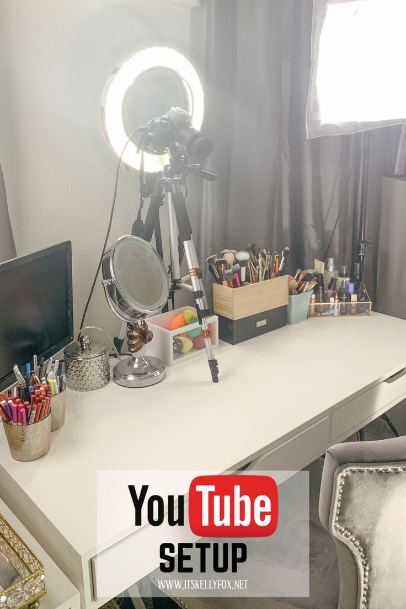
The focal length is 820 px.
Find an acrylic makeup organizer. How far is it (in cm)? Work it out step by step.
Pixel: (341, 309)
Opposite edges: (309, 312), (371, 305)
Span in the image = sqrt((371 - 309)^2 + (312 - 305)^2) = 62 px
Actual span: about 18.5 cm
Distance from the camera = focal length * actual span / span in the image = 820 * 18.5 / 62 = 244.7 cm
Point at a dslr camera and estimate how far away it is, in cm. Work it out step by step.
Pixel: (176, 135)
Opposite edges: (145, 127), (212, 145)
Span in the image = sqrt((212 - 145)^2 + (145 - 127)^2) = 69 px
Actual span: about 17.0 cm
Distance from the camera = focal length * actual span / span in the image = 820 * 17.0 / 69 = 202.0 cm
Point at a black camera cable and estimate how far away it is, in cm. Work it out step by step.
Pixel: (109, 228)
Opposite edges: (81, 326), (136, 129)
Span in the image = sqrt((136 - 81)^2 + (326 - 129)^2) = 205 px
Actual span: about 53.5 cm
Distance from the camera = focal length * actual span / span in the image = 820 * 53.5 / 205 = 214.0 cm
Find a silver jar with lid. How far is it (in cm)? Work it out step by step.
Pixel: (86, 364)
Opposite edges: (86, 336), (87, 390)
Span in the image = sqrt((87 - 86)^2 + (390 - 336)^2) = 54 px
Actual span: about 13.0 cm
Distance from the camera = focal length * actual span / span in the image = 820 * 13.0 / 54 = 197.4 cm
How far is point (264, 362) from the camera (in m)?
2.106
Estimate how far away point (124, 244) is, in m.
2.004
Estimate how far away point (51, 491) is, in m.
1.651
